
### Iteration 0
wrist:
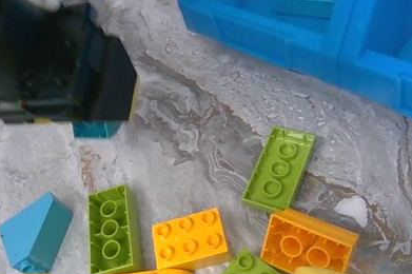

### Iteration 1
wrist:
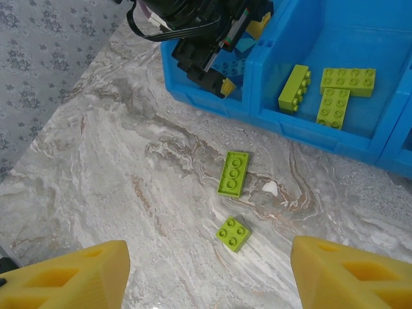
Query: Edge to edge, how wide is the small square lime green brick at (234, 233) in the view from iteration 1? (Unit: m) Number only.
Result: 0.034
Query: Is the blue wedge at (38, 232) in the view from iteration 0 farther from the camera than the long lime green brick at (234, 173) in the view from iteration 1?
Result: no
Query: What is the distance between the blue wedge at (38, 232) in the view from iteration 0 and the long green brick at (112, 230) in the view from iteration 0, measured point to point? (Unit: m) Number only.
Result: 0.053
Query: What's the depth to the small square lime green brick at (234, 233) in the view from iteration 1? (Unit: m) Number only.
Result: 0.308
